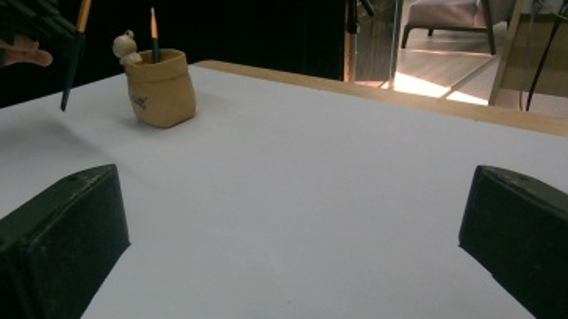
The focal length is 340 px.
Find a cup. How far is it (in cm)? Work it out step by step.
Pixel: (161, 91)
Opposite edges: (154, 63), (169, 125)
Span in pixels = sqrt((169 - 154)^2 + (125 - 63)^2) = 64 px
Actual span ≈ 7.2 cm
Depth = focal length * actual span / span in pixels = 340 * 7.2 / 64 = 38.2 cm
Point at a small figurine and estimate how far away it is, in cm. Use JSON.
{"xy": [124, 46], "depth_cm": 38.6}
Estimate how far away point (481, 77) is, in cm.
238.0
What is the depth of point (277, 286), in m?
0.197
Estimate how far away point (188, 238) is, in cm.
24.0
